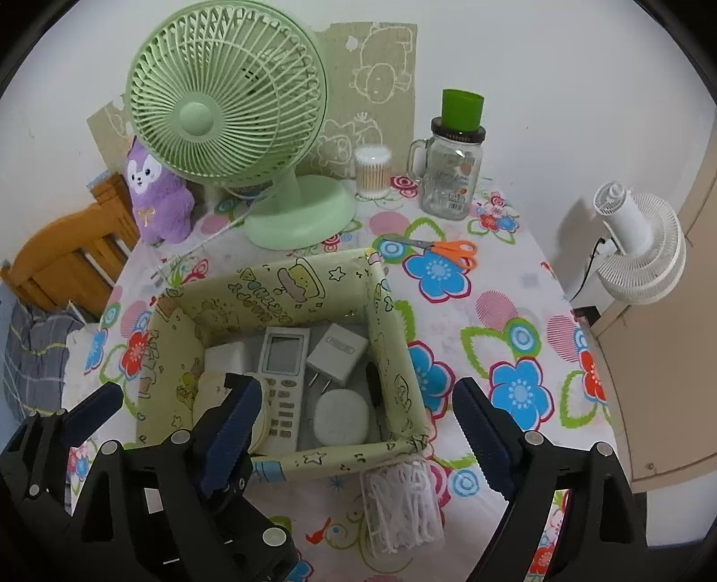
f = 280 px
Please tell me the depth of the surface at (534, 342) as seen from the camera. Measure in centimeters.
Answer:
26.1 centimeters
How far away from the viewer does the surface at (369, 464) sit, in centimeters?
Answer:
12.9 centimeters
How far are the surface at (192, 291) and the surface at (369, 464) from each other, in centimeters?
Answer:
19.3 centimeters
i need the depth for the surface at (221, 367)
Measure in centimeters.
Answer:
22.9 centimeters
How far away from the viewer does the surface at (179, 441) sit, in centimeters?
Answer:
6.6 centimeters
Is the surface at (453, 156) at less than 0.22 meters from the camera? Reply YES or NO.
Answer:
NO
